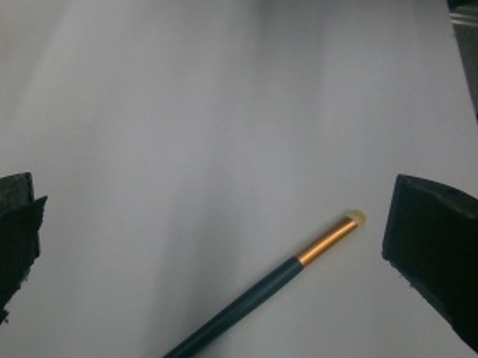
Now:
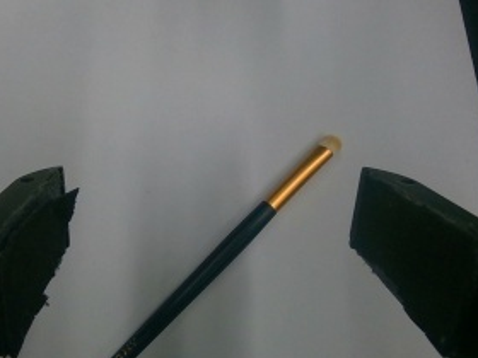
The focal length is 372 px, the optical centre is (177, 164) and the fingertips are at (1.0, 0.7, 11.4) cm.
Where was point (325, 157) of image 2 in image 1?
[350, 227]
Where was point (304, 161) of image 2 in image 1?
[329, 229]
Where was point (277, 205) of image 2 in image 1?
[305, 261]
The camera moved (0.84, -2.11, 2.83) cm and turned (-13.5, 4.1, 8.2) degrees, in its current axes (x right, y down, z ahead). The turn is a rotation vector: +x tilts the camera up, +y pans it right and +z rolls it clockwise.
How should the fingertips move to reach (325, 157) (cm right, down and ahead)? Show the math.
In image 1: (350, 227)
Lens distortion: small
Corrected for the turn = (350, 227) rotated by (13.5, -4.1, -8.2) degrees = (319, 116)
Shift in y = 116 − 157 = -41 px
Pixels from centre = 116 − 164 = -48 px
Depth = (focal length × move down − pixels from centre × move ahead) / shift = (372 × (-2.11) − (-48) × 2.83) / (-41) = (-784.92 − (-135.84)) / (-41) = -649.08 / (-41) = 15.8 cm
Right of the camera = (x − centre x) × depth / focal length = (325 − 177) × 15.8 / 372 = 6.3 cm
Down from the camera = (y − centre y) × depth / focal length = (157 − 164) × 15.8 / 372 = -0.3 cm
From the fingertips = (right, down, depth) − fingertips = (6.3, -0.3, 15.8) − (1.0, 0.7, 11.4) = (5.3, -1.0, 4.4) cm
Between the fingers? no
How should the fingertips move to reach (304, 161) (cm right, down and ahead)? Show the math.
In image 1: (329, 229)
Lens distortion: small
Corrected for the turn = (329, 229) rotated by (13.5, -4.1, -8.2) degrees = (299, 121)
Shift in y = 121 − 161 = -40 px
Pixels from centre = 121 − 164 = -43 px
Depth = (focal length × move down − pixels from centre × move ahead) / shift = (372 × (-2.11) − (-43) × 2.83) / (-40) = (-784.92 − (-121.69)) / (-40) = -663.23 / (-40) = 16.6 cm
Right of the camera = (x − centre x) × depth / focal length = (304 − 177) × 16.6 / 372 = 5.7 cm
Down from the camera = (y − centre y) × depth / focal length = (161 − 164) × 16.6 / 372 = -0.1 cm
From the fingertips = (right, down, depth) − fingertips = (5.7, -0.1, 16.6) − (1.0, 0.7, 11.4) = (4.7, -0.8, 5.2) cm
Between the fingers? no
